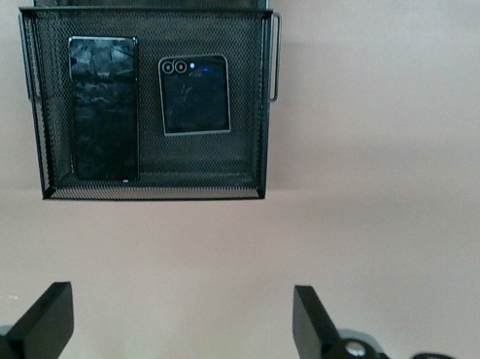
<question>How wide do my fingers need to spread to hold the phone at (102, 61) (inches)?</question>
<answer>Close to 2.7 in.</answer>
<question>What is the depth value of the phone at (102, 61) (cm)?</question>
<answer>Roughly 38.8 cm from the viewpoint.</answer>
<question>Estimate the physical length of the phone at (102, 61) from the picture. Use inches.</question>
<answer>Maybe 6.0 in.</answer>
